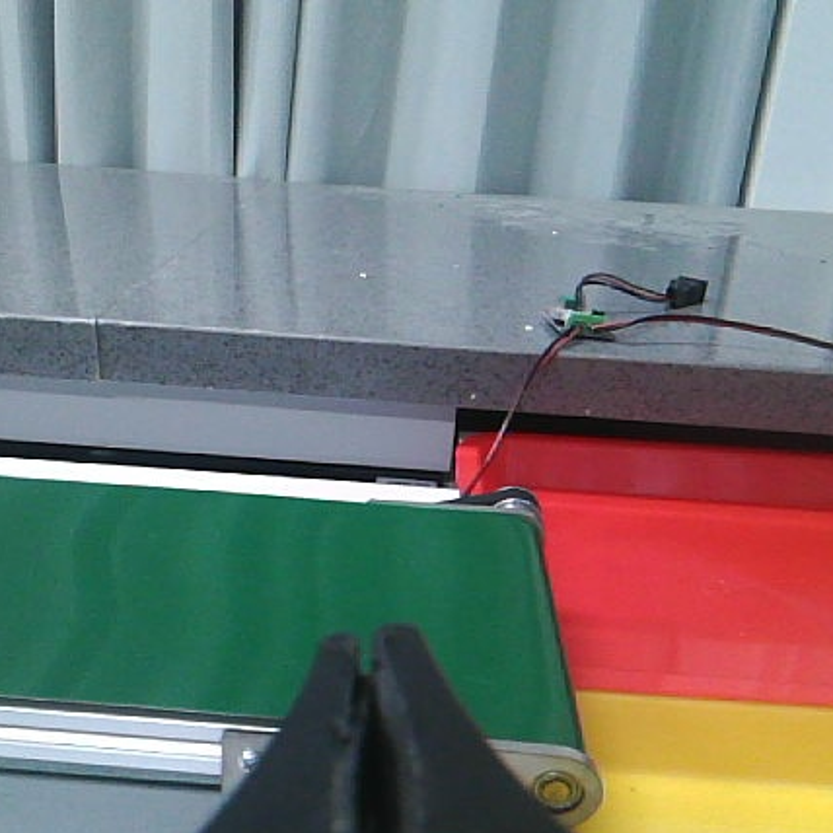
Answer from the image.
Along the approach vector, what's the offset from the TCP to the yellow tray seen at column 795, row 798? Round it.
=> 0.20m
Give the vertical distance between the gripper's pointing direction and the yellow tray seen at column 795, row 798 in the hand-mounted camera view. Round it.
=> down by 0.19m
